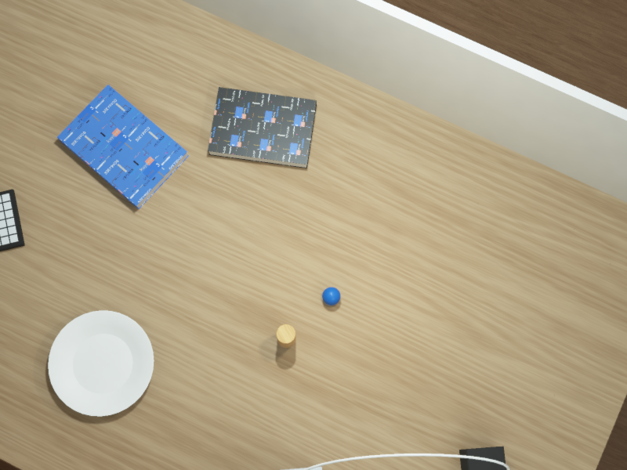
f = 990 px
What's the depth to the book at (123, 146)?

~2.20 m

What distance is the plate at (100, 363) from the camera at?

~2.12 m

What's the camera's distance to the ball at (331, 296)?

~2.12 m

the depth at the surface at (136, 376)?

~2.11 m

how far away is the surface at (9, 116) from the camera in this shot

~2.25 m

what depth is the surface at (134, 426) at

~2.10 m

The surface at (16, 182) is how far from the camera?

~2.21 m

